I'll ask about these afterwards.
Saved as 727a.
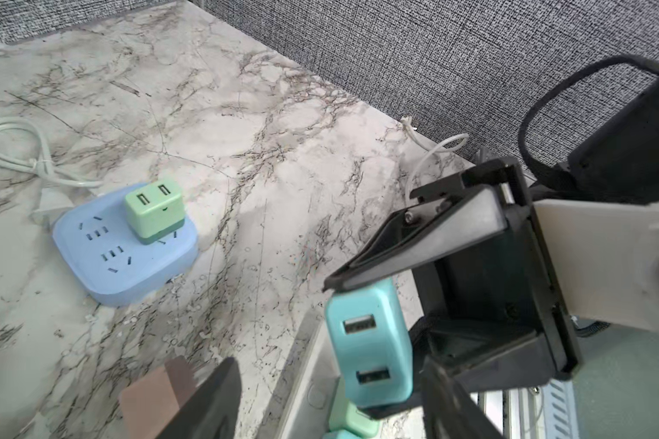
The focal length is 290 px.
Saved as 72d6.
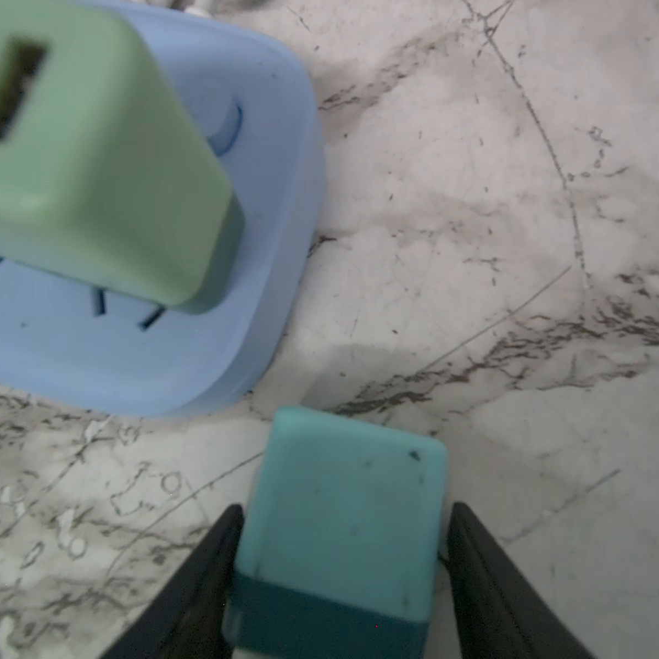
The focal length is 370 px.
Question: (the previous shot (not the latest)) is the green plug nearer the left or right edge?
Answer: Left.

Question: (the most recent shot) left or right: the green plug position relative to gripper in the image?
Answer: Left.

